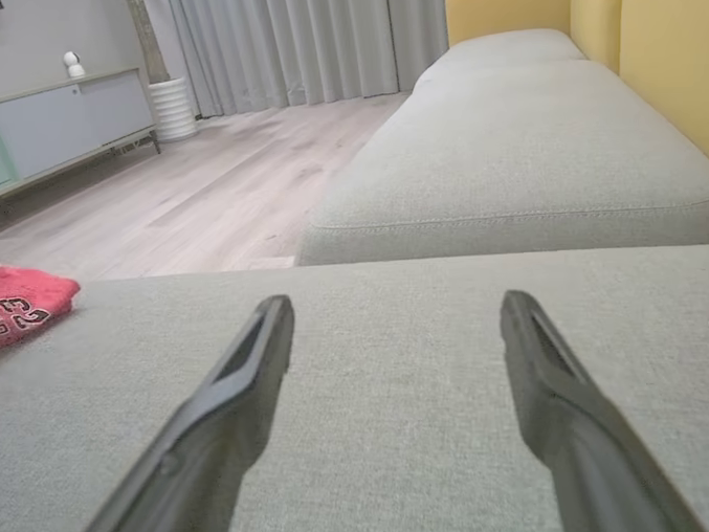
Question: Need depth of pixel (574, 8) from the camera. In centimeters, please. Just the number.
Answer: 227.1

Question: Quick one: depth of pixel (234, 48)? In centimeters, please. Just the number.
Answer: 396.5

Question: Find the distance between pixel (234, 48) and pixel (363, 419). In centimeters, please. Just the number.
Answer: 417.9

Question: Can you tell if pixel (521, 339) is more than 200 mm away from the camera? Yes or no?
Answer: no

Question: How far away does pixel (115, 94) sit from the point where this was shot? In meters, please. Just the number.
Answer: 2.898

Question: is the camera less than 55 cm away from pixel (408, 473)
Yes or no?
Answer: yes

